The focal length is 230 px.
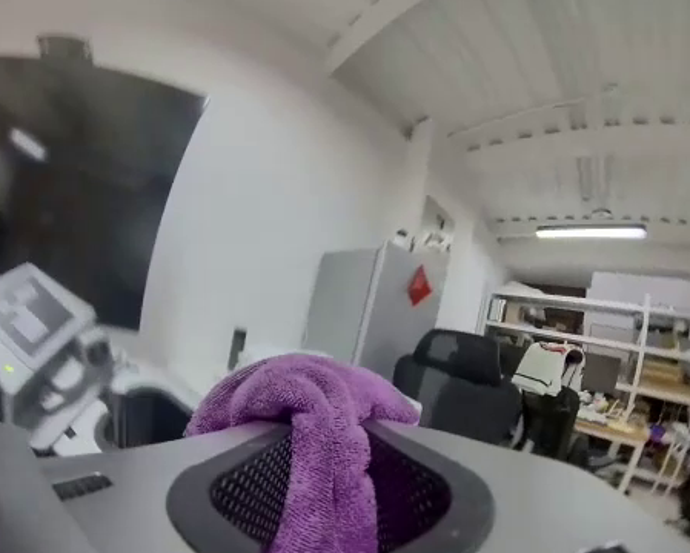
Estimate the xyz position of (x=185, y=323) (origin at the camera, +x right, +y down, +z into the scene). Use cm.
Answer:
(-78.0, 21.8, 97.5)

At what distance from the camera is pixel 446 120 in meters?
1.760

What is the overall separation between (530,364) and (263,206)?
5.673ft

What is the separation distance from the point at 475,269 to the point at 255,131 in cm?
277.8

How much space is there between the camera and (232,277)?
111.8 centimetres

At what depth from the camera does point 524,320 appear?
2937mm

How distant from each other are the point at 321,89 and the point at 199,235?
1.263 m

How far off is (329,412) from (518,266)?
13.819 feet

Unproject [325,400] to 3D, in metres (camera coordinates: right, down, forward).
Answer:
(-0.008, 0.052, 0.089)

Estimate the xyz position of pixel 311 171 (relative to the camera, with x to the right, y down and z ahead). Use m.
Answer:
(-0.202, -0.647, 1.358)

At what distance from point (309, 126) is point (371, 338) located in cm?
131.5

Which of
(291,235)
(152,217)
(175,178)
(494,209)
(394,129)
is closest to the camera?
(152,217)

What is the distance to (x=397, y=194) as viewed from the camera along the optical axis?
179.5 cm

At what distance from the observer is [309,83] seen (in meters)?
1.314

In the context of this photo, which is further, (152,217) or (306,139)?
(306,139)

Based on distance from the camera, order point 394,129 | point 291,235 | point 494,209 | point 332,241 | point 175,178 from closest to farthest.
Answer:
point 175,178, point 291,235, point 332,241, point 394,129, point 494,209

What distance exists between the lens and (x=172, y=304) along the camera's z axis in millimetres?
943

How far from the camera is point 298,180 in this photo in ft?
4.315

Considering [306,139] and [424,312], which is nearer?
[424,312]

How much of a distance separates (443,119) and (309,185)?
1397 mm

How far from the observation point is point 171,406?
13.4 cm

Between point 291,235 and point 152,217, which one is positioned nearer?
point 152,217

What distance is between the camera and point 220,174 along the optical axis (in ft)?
3.483
